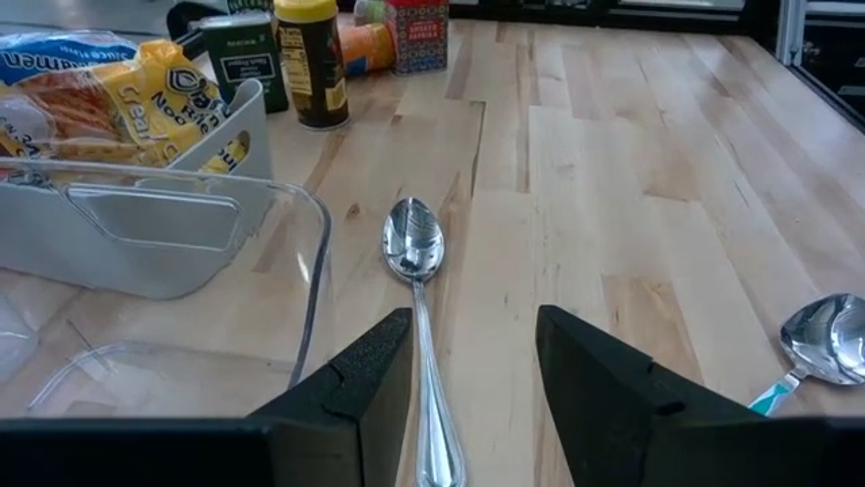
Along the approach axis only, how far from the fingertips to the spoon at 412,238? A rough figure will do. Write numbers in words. One hundred sixty millimetres
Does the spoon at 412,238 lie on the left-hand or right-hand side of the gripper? Left
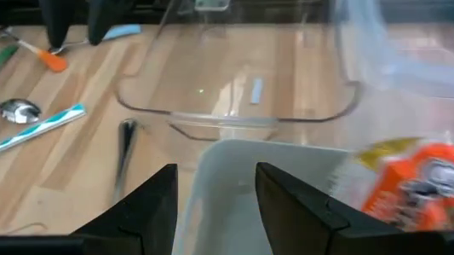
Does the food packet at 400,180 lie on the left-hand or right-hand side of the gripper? Right
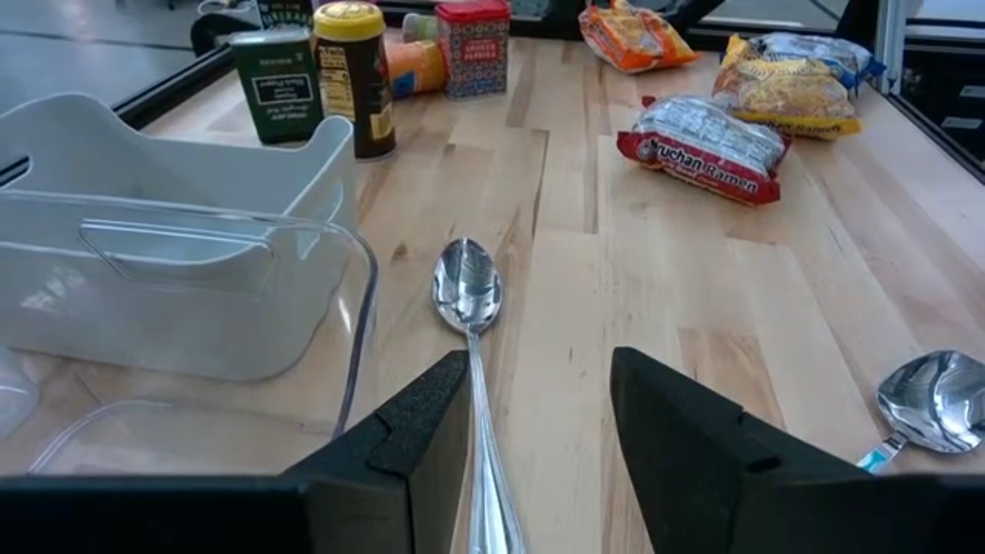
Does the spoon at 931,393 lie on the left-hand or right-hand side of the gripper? Right
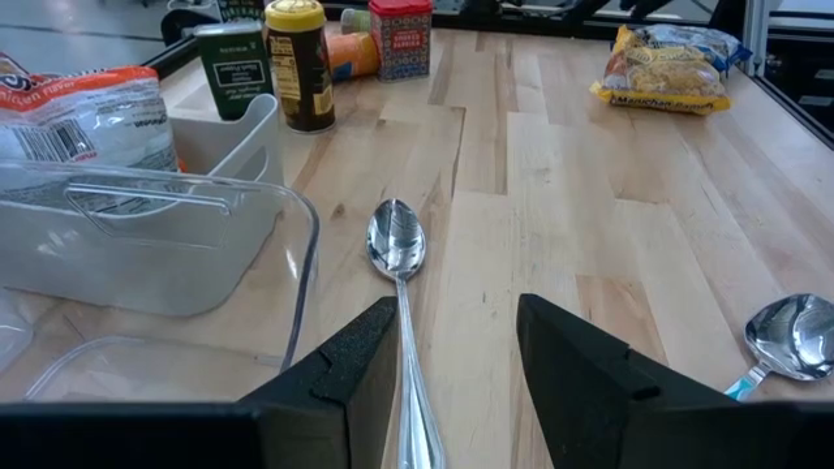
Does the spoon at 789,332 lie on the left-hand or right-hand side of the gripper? Right
